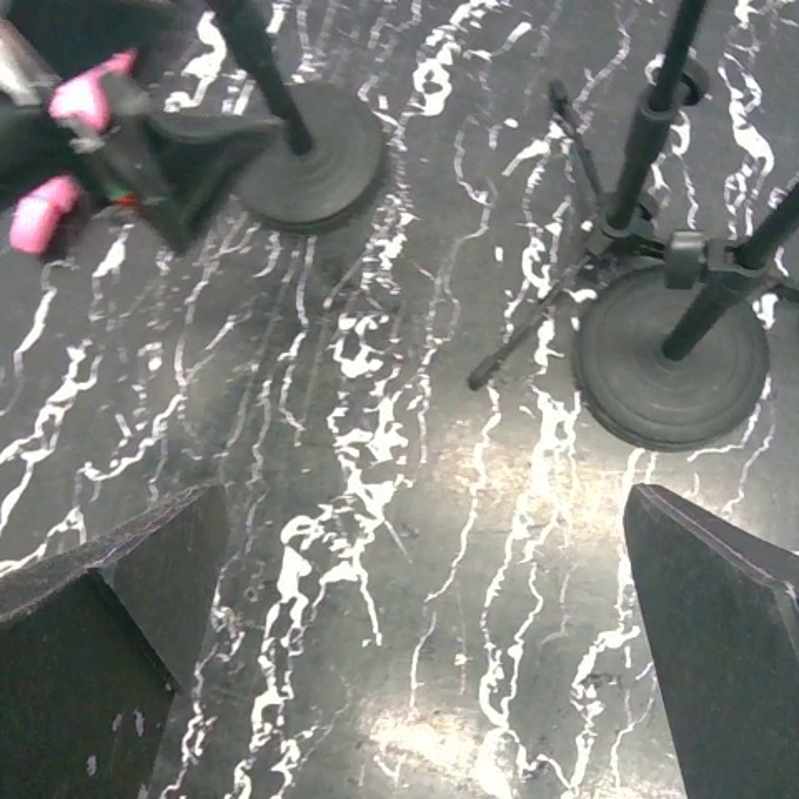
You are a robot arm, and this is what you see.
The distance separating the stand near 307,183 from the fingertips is 37.5 centimeters.
